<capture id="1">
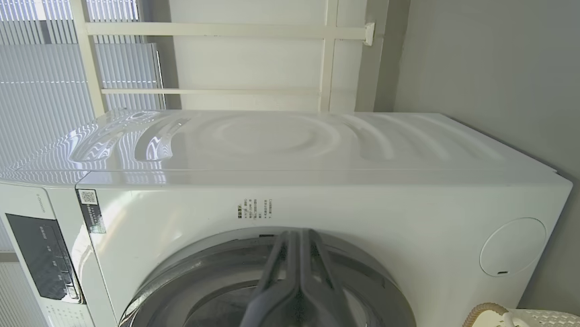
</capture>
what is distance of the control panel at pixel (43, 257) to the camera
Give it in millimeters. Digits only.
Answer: 405
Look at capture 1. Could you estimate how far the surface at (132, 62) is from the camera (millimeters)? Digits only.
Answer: 1129
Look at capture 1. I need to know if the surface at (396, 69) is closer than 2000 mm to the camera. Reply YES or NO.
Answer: YES
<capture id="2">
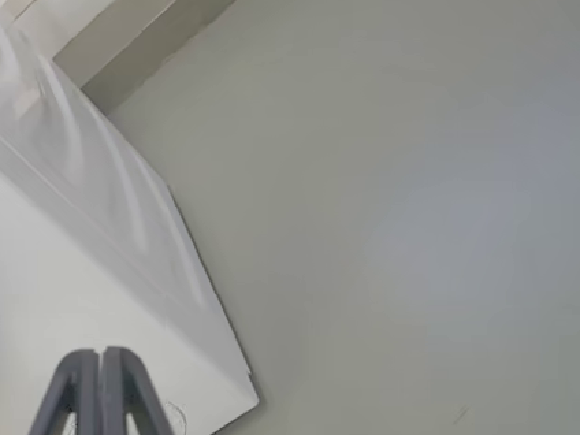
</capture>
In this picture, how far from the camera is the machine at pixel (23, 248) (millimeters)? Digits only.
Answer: 404
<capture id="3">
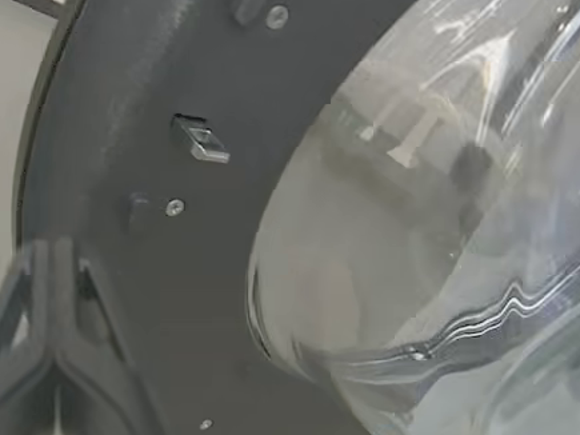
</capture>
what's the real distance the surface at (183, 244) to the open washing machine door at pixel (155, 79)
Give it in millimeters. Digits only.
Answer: 63
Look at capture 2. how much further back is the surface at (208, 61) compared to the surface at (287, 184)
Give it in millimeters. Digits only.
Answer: 273
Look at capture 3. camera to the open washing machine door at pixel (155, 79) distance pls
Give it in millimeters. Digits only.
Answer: 175
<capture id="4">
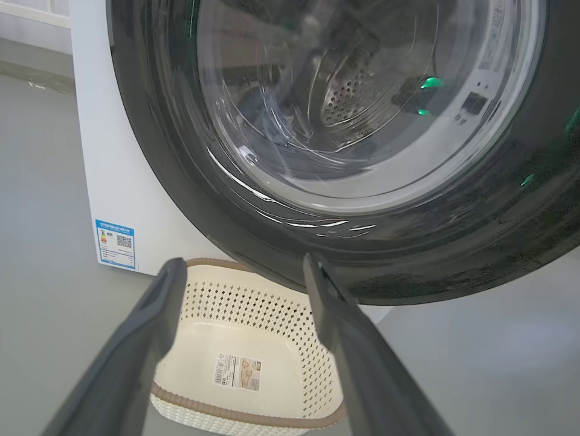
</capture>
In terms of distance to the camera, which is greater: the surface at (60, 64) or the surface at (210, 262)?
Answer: surface at (60, 64)
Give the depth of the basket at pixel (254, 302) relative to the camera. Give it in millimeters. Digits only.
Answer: 507
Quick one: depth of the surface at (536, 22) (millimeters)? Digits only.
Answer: 312
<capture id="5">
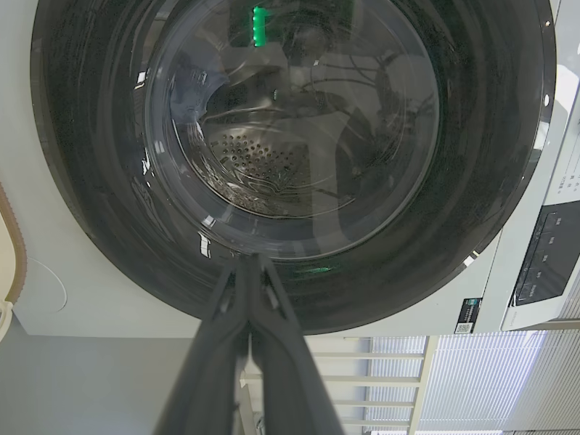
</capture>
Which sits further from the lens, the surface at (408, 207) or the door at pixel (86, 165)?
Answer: surface at (408, 207)
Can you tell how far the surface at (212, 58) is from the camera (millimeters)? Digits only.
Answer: 326
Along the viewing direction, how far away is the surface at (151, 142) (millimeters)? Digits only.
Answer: 346
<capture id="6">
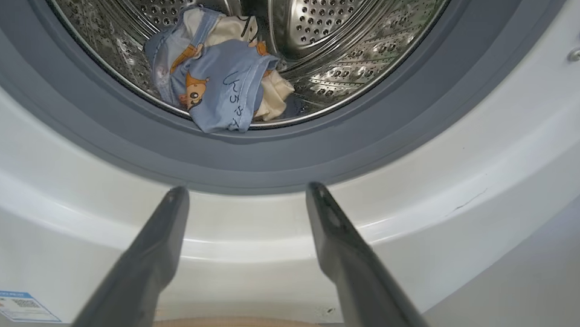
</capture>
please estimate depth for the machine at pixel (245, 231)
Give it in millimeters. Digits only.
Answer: 267
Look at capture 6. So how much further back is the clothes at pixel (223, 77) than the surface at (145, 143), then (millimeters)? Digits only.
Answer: 58
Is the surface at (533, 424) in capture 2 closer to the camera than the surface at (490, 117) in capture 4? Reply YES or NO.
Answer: NO
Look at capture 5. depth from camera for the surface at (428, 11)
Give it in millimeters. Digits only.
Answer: 286
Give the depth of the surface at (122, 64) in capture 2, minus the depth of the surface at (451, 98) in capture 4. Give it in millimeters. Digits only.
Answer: 697
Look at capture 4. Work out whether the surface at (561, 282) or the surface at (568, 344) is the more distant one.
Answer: surface at (561, 282)
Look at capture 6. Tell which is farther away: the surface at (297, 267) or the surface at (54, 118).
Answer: surface at (297, 267)
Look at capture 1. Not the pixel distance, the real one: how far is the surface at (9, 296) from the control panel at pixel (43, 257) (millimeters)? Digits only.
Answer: 1594
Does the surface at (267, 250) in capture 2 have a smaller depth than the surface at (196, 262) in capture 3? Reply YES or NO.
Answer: NO
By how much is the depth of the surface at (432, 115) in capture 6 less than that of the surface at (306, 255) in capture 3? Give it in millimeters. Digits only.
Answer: 50
